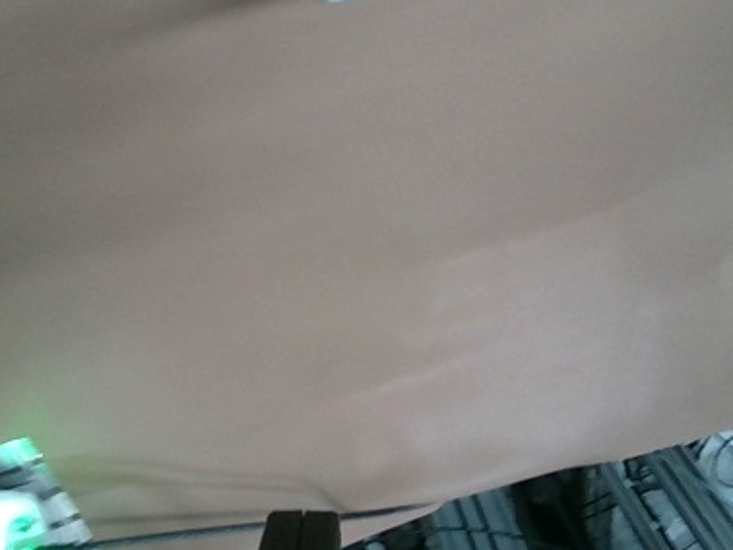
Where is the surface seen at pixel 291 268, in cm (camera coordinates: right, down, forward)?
(-5.5, -0.5, 55.2)

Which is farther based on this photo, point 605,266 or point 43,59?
point 605,266

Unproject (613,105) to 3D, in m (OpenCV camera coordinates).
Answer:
(0.174, -0.120, 0.532)

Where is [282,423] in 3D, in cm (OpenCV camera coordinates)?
(-7.3, 12.8, 64.7)

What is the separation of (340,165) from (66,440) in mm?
319

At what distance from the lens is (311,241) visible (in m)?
0.542

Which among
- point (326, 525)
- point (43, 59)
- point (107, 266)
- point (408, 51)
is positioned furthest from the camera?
point (107, 266)

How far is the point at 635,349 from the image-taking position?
2.282ft

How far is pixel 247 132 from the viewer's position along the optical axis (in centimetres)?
48.1

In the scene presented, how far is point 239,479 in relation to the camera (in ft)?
2.221

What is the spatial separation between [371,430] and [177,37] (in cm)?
38.8

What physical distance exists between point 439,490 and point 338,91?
44.4cm

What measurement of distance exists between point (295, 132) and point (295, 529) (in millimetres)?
369

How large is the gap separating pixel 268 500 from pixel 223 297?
247mm

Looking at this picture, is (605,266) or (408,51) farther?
(605,266)

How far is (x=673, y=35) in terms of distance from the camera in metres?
0.510

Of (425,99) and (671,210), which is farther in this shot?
(671,210)

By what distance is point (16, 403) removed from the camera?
1.857 ft

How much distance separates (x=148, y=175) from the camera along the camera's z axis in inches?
18.94

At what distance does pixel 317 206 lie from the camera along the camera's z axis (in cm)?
52.5

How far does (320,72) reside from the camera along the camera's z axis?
18.43 inches

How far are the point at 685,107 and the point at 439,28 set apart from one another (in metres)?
0.205

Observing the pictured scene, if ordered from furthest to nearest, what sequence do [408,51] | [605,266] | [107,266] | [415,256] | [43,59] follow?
[605,266] > [415,256] > [107,266] > [408,51] > [43,59]
